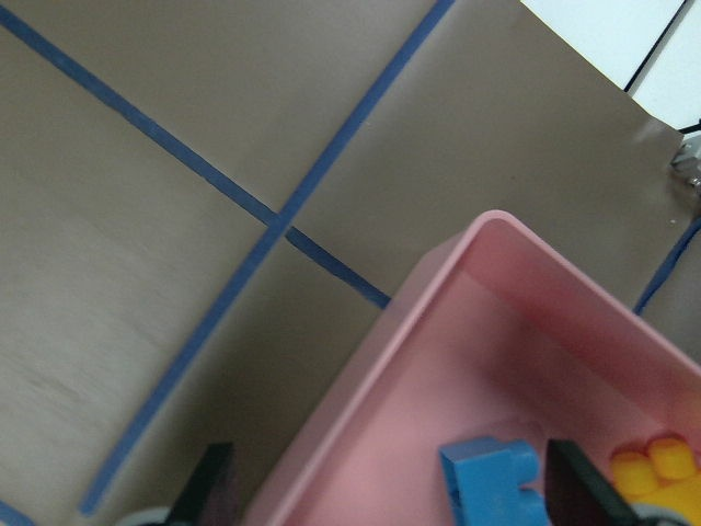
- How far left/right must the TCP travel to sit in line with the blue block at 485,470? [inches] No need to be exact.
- The left-right offset of the blue block at 485,470 with respect to the end effector is 3 inches right.
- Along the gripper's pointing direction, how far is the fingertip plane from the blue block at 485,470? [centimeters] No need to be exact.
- Only counting the approach direction, the blue block at 485,470 is forward of the fingertip plane by 14 centimeters.
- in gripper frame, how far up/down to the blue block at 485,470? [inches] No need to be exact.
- For the arm to point straight at the blue block at 485,470, its up/down shift in gripper coordinates is 3 inches down.
